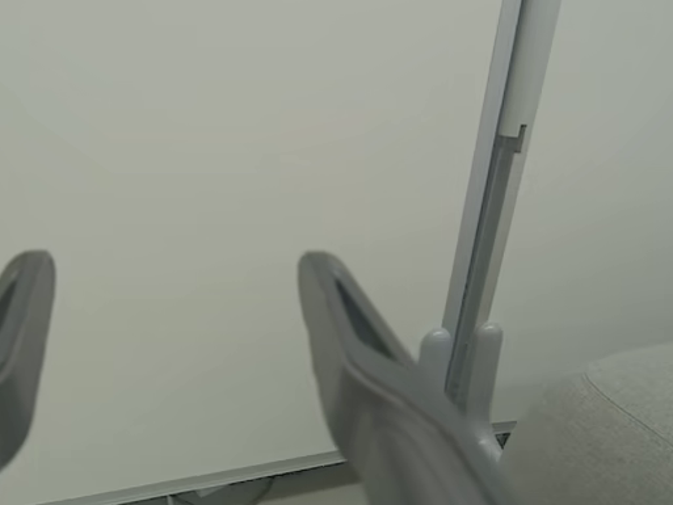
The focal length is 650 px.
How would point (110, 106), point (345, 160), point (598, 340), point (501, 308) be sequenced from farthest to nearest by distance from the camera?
point (598, 340), point (501, 308), point (345, 160), point (110, 106)

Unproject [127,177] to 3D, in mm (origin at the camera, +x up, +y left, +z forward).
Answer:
(74, 203, 604)

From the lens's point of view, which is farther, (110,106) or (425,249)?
(425,249)

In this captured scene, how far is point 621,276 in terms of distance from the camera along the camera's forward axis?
0.998 meters

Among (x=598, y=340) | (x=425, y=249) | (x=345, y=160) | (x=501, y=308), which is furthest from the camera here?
(x=598, y=340)

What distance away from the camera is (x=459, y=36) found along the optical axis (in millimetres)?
729

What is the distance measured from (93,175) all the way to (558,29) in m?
0.553

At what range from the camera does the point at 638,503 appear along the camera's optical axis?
0.529m

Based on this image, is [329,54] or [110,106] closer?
[110,106]

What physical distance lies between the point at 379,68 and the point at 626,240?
477 mm

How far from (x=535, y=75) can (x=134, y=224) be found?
49.7cm

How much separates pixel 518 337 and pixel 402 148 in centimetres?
35.6

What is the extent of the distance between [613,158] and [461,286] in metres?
0.257

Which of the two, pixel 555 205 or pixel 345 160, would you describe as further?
pixel 555 205

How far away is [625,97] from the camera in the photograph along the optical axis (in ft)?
2.864

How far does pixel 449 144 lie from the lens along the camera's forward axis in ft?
2.548

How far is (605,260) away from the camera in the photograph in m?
0.970

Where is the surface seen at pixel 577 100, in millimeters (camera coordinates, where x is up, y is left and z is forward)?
(186, -286, 840)

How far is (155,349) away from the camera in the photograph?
687 mm

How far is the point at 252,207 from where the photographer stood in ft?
2.241

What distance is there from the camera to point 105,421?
0.691 meters

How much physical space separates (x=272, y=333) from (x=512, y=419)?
1.446ft

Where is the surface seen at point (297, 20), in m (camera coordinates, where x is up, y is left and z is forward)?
(0.231, 0.038, 0.631)
